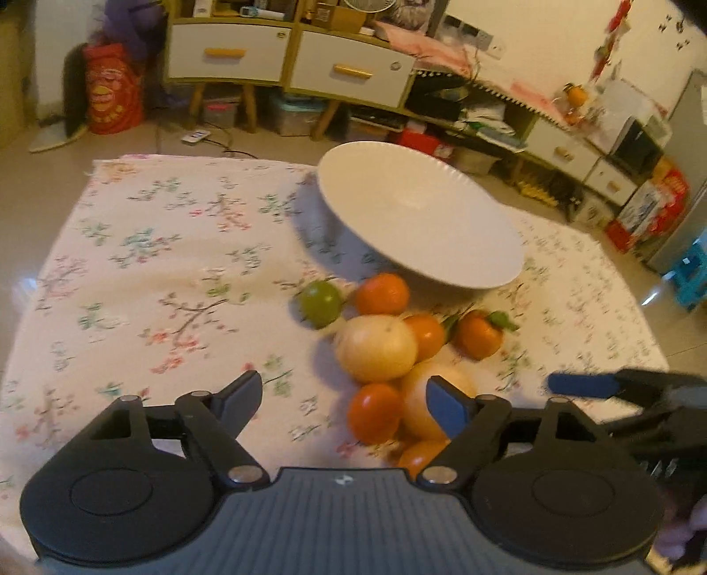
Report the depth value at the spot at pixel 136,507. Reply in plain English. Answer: I'd say 4.1 cm.
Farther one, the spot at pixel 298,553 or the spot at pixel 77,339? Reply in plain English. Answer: It's the spot at pixel 77,339.
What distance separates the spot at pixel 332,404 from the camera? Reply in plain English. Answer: 19.3 cm, roughly.
